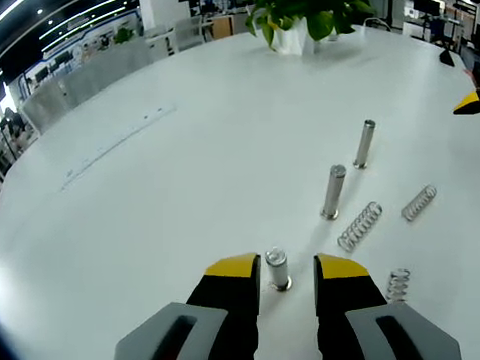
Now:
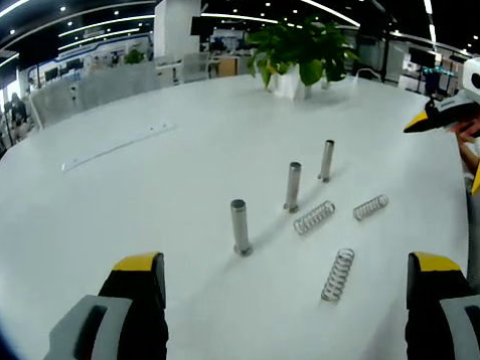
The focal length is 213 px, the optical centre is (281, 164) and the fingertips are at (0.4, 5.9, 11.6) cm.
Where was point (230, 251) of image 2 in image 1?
[265, 287]
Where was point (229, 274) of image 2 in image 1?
[270, 314]
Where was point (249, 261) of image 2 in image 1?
[289, 297]
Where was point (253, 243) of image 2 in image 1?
[290, 274]
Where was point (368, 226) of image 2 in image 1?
[418, 227]
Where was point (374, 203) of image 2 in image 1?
[422, 198]
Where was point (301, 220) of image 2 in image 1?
[346, 236]
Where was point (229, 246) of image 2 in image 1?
[263, 280]
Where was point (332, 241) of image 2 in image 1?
[383, 254]
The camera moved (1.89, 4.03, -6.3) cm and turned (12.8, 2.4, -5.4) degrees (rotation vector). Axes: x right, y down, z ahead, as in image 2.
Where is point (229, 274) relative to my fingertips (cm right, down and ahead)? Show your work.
Same point in image 1: (270, 314)
Lens distortion: too large to triangulate
Depth by eye ≈ 16.1 cm
Right of the camera ≈ -4.4 cm
Down from the camera ≈ 9.4 cm
From the fingertips = (right, down, depth) − fingertips = (-4.4, 9.4, 16.1) − (0.4, 5.9, 11.6) = (-4.8, 3.5, 4.5) cm
Between the fingers? no
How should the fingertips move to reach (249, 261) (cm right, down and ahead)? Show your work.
Same point in image 1: (289, 297)
Lens distortion: too large to triangulate
Depth by eye ≈ 17.5 cm
Right of the camera ≈ -2.9 cm
Down from the camera ≈ 8.8 cm
From the fingertips = (right, down, depth) − fingertips = (-2.9, 8.8, 17.5) − (0.4, 5.9, 11.6) = (-3.3, 2.9, 5.9) cm
Between the fingers? no
